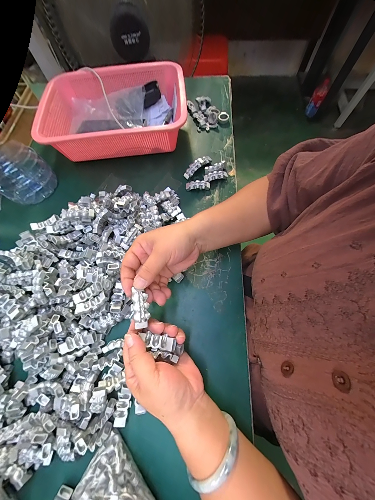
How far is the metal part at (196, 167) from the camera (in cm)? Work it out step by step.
Edges: (183, 176), (209, 156)
True span ≈ 6.8 cm
Span in pixels = √((209 − 183)² + (176 − 156)²) = 33 px
Focal length ≈ 190 px
Distance from the camera = focal length × true span ÷ span in pixels = 190 × 6.8 ÷ 33 = 39.2 cm
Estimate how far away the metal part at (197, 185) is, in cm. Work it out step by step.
Edges: (185, 186), (210, 184)
True span ≈ 5.0 cm
Span in pixels = √((210 − 185)² + (186 − 184)²) = 25 px
Distance from the camera = focal length × true span ÷ span in pixels = 190 × 5.0 ÷ 25 = 38.0 cm
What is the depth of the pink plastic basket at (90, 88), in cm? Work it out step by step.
Edges: (31, 127), (187, 111)
True span ≈ 35.8 cm
Span in pixels = √((187 − 31)² + (127 − 111)²) = 157 px
Distance from the camera = focal length × true span ÷ span in pixels = 190 × 35.8 ÷ 157 = 43.3 cm
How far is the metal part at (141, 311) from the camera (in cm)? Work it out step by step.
Edges: (138, 290), (141, 330)
True span ≈ 4.7 cm
Span in pixels = √((141 − 138)² + (330 − 290)²) = 40 px
Distance from the camera = focal length × true span ÷ span in pixels = 190 × 4.7 ÷ 40 = 22.3 cm
